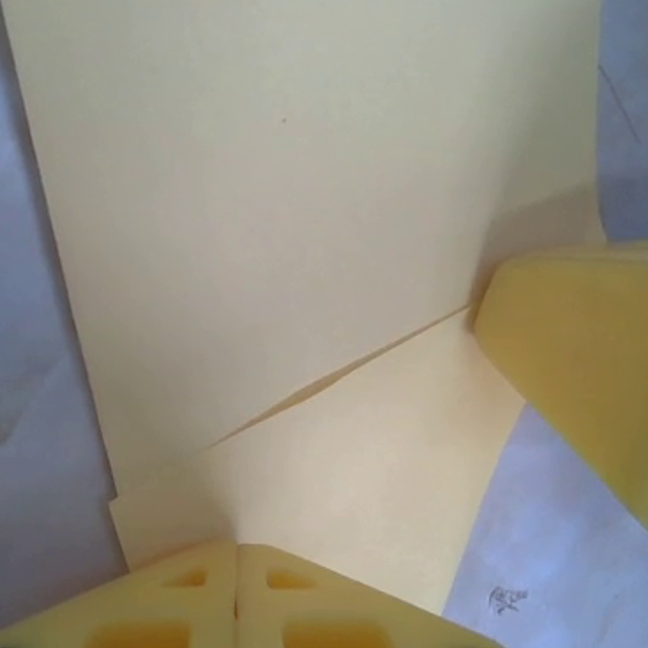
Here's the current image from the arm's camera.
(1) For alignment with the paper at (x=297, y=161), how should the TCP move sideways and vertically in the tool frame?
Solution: Just 0.007 m to the right and 0.052 m up.
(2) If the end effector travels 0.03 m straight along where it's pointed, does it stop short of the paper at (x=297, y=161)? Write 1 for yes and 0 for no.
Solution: 0
